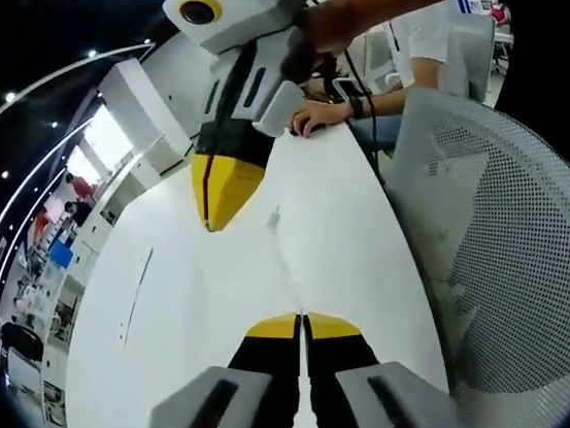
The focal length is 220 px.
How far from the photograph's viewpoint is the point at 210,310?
0.31m

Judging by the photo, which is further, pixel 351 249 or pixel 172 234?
pixel 172 234

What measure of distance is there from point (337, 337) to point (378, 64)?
1.74m

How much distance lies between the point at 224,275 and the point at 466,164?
0.38m

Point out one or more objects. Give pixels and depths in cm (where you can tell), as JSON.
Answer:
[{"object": "white table", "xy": [179, 304], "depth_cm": 35.2}, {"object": "grey mesh office chair", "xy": [509, 253]}]

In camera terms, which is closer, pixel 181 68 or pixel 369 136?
pixel 369 136

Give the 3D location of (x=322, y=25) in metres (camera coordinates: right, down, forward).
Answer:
(0.023, -0.131, 0.108)

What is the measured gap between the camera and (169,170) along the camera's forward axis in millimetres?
3814

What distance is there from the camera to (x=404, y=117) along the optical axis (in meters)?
0.25

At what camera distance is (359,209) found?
1.047 feet

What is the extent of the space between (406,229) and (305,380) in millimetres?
241

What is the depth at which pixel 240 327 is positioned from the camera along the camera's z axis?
27.3cm

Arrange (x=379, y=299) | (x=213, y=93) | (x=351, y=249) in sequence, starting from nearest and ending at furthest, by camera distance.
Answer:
(x=213, y=93) < (x=379, y=299) < (x=351, y=249)

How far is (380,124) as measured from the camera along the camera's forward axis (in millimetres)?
685

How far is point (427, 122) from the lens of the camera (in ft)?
0.68

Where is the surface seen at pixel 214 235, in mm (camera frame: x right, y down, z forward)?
(-148, 45, 442)

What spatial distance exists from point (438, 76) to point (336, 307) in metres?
0.68

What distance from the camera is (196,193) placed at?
13.5cm
